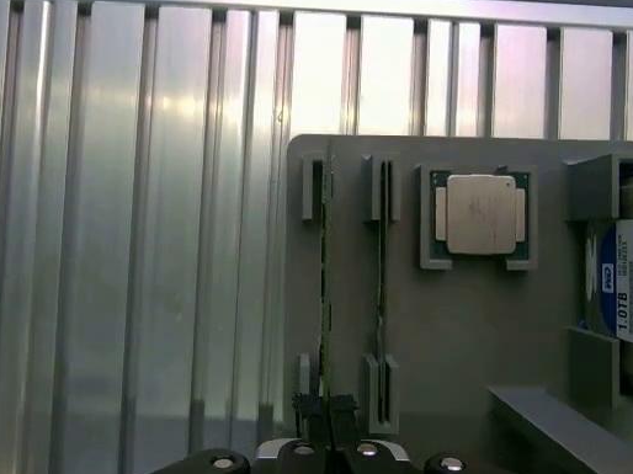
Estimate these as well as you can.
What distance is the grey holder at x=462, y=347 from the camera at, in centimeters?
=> about 27.6 cm
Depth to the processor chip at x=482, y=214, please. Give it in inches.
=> about 10.4 in
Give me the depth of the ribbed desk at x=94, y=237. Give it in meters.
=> about 0.275 m
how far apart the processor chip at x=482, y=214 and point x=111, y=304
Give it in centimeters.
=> about 21.4 cm
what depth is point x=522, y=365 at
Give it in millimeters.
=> about 278 mm
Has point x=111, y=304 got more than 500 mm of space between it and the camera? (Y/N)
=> N
